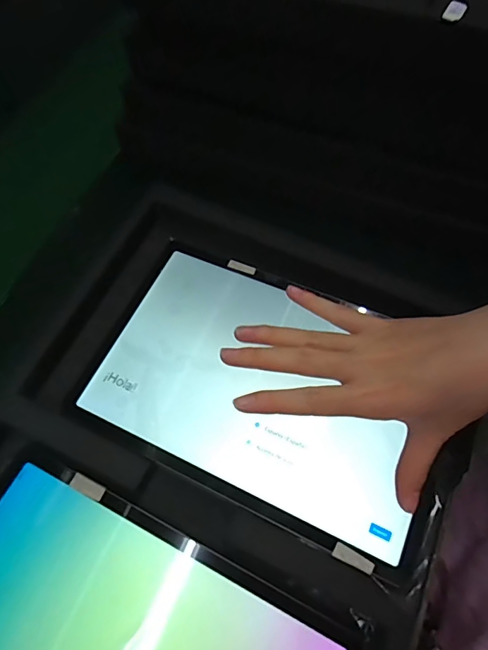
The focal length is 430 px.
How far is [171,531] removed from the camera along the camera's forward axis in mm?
280

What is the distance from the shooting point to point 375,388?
242mm

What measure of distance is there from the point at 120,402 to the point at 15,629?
0.15m

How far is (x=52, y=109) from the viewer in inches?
18.57

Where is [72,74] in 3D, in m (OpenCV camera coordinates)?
(-0.190, -0.279, 0.482)

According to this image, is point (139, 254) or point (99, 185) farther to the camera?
point (99, 185)

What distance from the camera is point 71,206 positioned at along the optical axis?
15.97 inches

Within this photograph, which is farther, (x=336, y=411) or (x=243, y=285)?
(x=243, y=285)

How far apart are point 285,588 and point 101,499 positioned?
0.13m

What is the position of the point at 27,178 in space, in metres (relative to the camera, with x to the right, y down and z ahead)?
(-0.215, -0.146, 0.430)

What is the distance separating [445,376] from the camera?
0.23m

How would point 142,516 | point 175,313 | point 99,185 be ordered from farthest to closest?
1. point 99,185
2. point 175,313
3. point 142,516

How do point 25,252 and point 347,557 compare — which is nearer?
point 347,557

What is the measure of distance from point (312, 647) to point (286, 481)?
9.3 centimetres

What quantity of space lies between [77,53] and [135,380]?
0.41 metres

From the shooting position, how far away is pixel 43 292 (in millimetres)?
350

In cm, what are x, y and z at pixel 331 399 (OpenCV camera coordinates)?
(4.9, 4.2, 24.3)

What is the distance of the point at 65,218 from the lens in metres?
0.40

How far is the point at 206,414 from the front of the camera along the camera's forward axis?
305 mm

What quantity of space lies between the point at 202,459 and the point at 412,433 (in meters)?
0.14

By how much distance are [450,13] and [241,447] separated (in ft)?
0.97

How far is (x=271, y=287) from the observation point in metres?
0.34

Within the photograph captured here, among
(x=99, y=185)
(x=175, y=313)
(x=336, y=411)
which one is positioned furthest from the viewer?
(x=99, y=185)
